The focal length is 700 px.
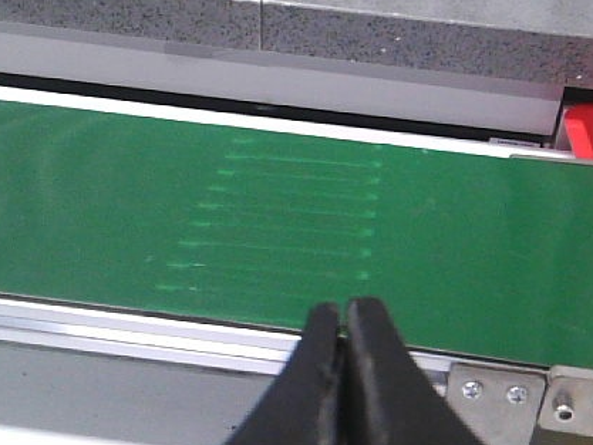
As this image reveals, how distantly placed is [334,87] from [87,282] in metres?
0.301

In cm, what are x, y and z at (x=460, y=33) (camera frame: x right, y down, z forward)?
(11.3, -13.1, 47.1)

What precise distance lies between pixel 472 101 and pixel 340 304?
0.971 feet

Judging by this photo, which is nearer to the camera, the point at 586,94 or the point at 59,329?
the point at 59,329

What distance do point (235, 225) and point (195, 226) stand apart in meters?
0.017

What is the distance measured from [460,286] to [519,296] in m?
0.024

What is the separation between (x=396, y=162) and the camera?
35.9cm

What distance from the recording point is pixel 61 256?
29.3 cm

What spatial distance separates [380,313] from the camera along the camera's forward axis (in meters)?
0.108

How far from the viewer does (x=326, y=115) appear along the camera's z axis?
1.801 ft

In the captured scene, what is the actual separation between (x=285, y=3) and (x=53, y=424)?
309mm

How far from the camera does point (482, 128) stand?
0.531 m

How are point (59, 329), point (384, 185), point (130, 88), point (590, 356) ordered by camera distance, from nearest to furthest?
point (590, 356) → point (59, 329) → point (384, 185) → point (130, 88)

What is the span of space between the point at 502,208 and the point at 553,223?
0.024 m

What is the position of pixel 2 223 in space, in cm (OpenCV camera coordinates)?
(-12.5, 0.0, 31.1)

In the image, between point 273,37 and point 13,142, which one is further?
point 273,37

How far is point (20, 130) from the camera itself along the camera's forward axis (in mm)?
377

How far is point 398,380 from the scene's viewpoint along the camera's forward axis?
0.289 feet

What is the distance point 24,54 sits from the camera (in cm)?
56.7

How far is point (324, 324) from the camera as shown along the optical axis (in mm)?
104

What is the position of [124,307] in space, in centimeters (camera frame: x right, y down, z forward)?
(-6.3, 3.1, 26.9)

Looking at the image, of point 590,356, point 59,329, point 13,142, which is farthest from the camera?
point 13,142

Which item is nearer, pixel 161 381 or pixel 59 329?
pixel 59 329
